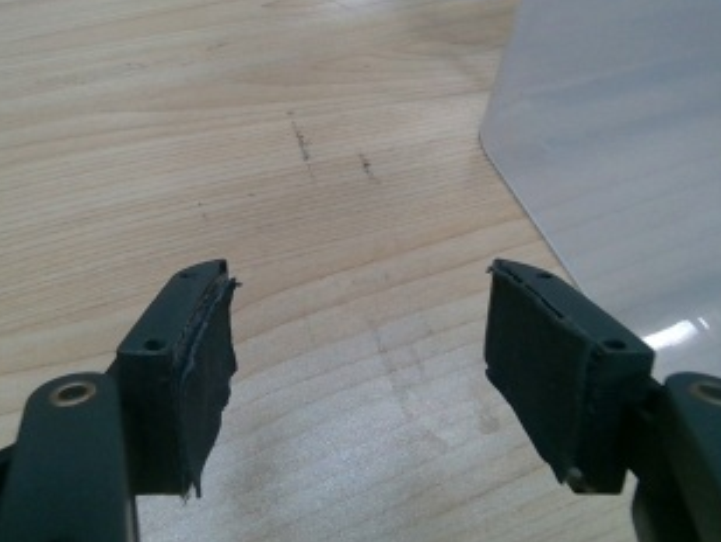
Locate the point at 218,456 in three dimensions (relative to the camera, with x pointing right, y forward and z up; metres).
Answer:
(-0.039, 0.135, -0.051)

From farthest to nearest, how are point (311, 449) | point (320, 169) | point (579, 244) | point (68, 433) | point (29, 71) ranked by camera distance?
1. point (29, 71)
2. point (320, 169)
3. point (579, 244)
4. point (311, 449)
5. point (68, 433)

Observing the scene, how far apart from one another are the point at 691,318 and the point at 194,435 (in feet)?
0.442

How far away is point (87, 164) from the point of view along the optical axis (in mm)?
187

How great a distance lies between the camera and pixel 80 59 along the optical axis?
0.220 metres

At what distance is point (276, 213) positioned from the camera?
0.181 meters

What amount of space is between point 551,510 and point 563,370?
73 millimetres

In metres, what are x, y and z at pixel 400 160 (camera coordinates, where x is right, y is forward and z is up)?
(0.015, 0.199, 0.043)

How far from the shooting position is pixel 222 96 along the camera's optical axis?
213 mm

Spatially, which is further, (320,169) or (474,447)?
(320,169)

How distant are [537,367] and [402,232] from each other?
3.83 inches

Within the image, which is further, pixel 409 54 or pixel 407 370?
pixel 409 54

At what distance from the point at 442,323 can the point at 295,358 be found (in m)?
0.047

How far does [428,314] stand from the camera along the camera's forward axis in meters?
0.163

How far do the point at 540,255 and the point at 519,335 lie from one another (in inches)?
3.61

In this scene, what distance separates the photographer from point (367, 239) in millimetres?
177

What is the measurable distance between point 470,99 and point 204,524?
188mm

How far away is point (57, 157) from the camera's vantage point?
7.41 inches

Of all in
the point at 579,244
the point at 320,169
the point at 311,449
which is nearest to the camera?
the point at 311,449

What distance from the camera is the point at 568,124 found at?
0.522 ft

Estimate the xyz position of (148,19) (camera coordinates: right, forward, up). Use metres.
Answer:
(-0.105, 0.239, 0.124)

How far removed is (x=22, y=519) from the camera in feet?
0.150
